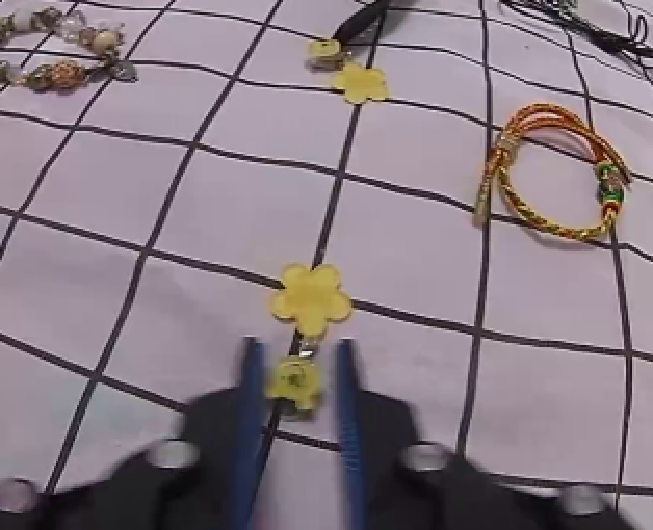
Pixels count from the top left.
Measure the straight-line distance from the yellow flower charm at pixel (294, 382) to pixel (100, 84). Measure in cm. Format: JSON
{"answer_cm": 13.2}

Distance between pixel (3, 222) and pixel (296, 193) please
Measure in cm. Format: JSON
{"answer_cm": 9.3}

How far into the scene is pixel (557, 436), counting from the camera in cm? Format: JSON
{"answer_cm": 11.7}

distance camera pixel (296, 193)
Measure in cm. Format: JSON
{"answer_cm": 14.8}

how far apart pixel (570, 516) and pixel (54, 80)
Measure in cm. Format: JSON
{"answer_cm": 20.4}

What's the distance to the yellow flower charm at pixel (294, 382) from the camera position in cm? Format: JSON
{"answer_cm": 11.7}

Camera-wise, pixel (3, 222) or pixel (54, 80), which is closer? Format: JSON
{"answer": "pixel (3, 222)"}

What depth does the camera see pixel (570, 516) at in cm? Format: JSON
{"answer_cm": 6.5}

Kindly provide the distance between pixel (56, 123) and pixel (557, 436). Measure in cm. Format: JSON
{"answer_cm": 18.6}

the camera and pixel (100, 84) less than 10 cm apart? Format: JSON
{"answer": false}

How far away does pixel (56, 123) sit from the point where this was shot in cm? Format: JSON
{"answer_cm": 15.8}

